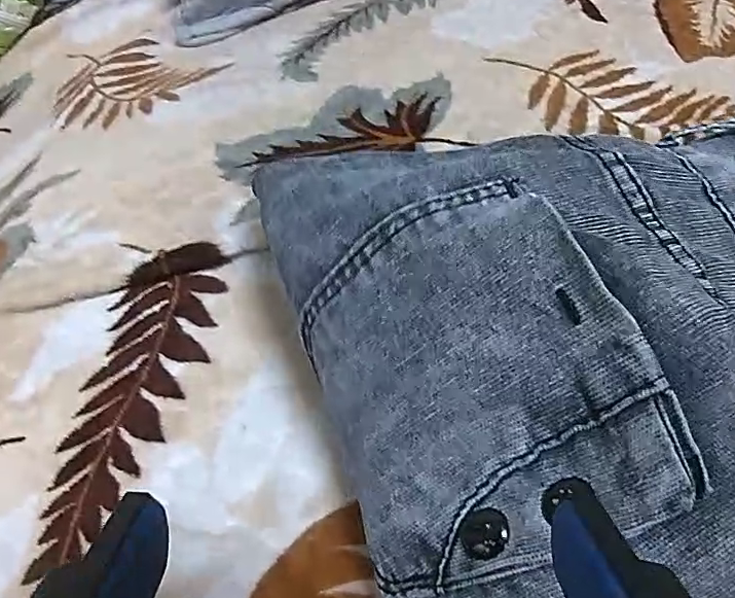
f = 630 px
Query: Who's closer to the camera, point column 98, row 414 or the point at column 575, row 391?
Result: the point at column 575, row 391
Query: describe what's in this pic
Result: A grey denim garment with stitched seams and dark buttons lies on a cream, leaf-print cloth, with two blue-and-black gripper fingers at the bottom edge.
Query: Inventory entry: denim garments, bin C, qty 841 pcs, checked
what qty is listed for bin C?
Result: 841 pcs
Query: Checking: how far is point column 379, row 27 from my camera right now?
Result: 18 inches
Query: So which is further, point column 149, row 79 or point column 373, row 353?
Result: point column 149, row 79
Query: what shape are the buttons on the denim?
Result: Round
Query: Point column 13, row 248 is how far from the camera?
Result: 13 inches
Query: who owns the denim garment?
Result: Can't tell from the photo
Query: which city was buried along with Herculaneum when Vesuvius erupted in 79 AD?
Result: Pompeii was buried in the same eruption.
